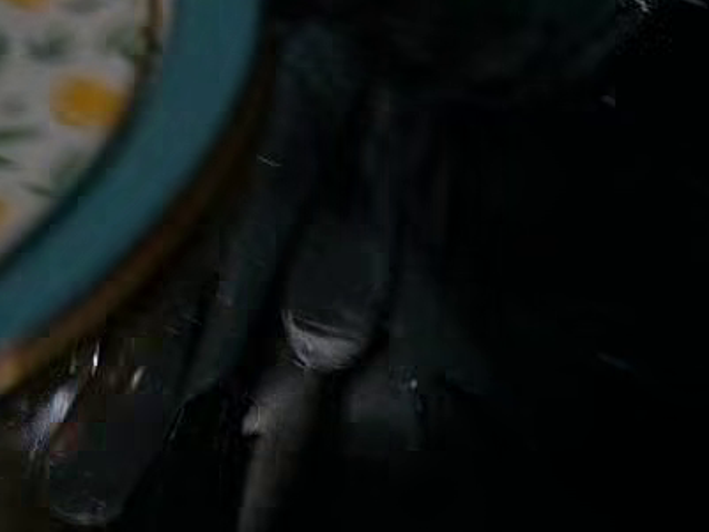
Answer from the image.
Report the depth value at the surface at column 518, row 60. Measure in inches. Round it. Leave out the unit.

7

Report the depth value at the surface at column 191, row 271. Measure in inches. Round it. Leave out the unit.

5

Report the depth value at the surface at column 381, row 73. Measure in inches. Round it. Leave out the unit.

6

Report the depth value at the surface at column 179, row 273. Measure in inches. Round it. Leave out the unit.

5

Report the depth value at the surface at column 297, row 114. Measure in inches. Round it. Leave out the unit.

6

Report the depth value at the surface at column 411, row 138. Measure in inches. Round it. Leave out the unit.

6

